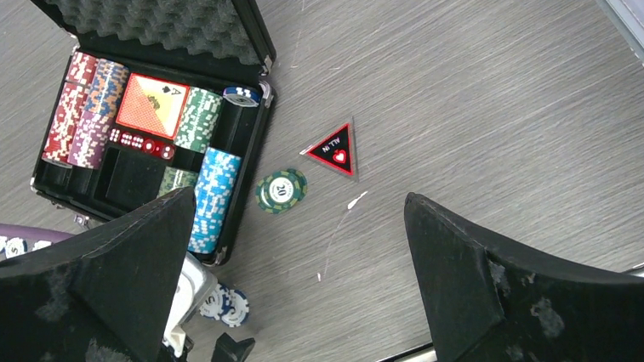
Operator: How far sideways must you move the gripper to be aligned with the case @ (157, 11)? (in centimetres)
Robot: 14.5 centimetres left.
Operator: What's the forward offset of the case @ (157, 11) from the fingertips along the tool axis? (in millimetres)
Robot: About 267 millimetres.
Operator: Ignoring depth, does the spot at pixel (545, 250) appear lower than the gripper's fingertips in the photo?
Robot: Yes.
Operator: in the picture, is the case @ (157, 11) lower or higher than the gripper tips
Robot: Higher.
